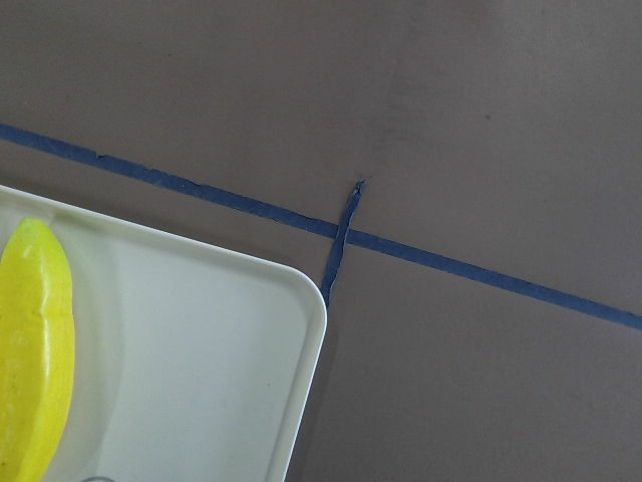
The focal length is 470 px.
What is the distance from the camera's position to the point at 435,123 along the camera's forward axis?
0.328 m

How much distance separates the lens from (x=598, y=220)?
0.337 meters

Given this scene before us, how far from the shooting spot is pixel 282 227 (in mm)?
312

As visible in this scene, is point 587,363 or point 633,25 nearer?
point 587,363

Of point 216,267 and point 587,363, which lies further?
point 587,363

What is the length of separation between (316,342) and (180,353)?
0.286ft

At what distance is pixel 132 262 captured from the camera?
299 mm

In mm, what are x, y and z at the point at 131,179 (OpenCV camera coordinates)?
(-123, -42, 304)

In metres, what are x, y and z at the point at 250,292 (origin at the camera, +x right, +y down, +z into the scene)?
(-0.046, 0.032, 0.304)

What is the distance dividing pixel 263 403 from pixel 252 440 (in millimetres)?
24

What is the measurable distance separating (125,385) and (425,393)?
0.640ft

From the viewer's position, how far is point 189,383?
29.7 centimetres

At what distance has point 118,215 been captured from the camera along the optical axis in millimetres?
302

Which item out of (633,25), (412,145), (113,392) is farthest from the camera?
(633,25)

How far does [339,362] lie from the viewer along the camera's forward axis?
1.017 feet

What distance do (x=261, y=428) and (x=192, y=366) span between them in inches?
2.35

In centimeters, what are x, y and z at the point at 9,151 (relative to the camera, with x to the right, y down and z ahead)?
(-19.9, -5.9, 29.7)

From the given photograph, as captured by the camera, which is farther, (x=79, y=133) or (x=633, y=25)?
(x=633, y=25)

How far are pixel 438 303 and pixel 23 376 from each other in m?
0.257

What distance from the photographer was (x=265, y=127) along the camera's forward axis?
31.5 centimetres

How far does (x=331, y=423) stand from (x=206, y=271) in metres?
0.129

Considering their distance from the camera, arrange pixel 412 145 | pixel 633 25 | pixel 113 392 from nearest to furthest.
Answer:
pixel 113 392
pixel 412 145
pixel 633 25

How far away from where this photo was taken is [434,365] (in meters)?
0.317
